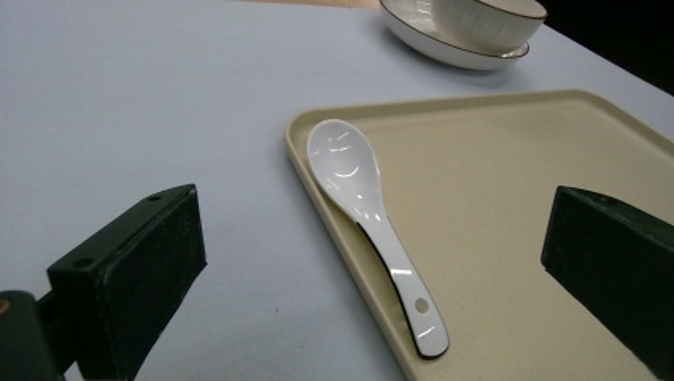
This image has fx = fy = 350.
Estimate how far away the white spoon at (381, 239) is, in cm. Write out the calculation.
True size: about 14.5 cm
Edges: (322, 121), (439, 355)
Apparent size = sqrt((439 - 322)^2 + (355 - 121)^2) = 262 px
Depth = focal length * true size / apparent size = 350 * 14.5 / 262 = 19.4 cm
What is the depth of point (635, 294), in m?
0.069
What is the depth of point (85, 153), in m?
0.186
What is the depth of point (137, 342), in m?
0.064
